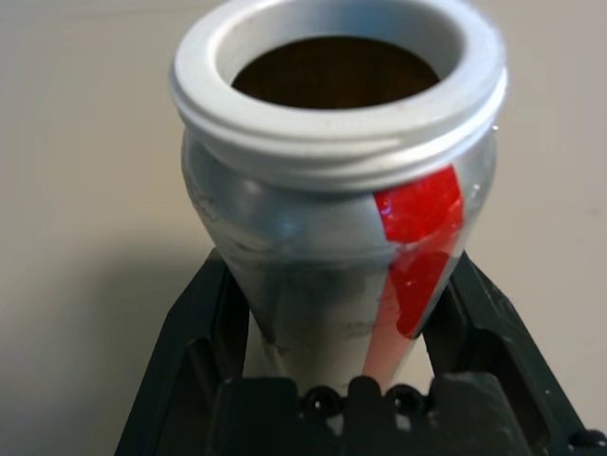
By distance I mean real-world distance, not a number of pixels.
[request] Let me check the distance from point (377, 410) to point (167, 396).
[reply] 38 millimetres
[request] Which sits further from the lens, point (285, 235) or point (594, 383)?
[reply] point (594, 383)
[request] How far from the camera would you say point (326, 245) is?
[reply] 60 millimetres
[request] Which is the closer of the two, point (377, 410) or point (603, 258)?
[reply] point (377, 410)
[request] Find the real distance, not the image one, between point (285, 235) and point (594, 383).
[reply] 122 millimetres
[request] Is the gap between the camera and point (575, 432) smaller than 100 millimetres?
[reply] yes
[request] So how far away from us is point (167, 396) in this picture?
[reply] 68 millimetres
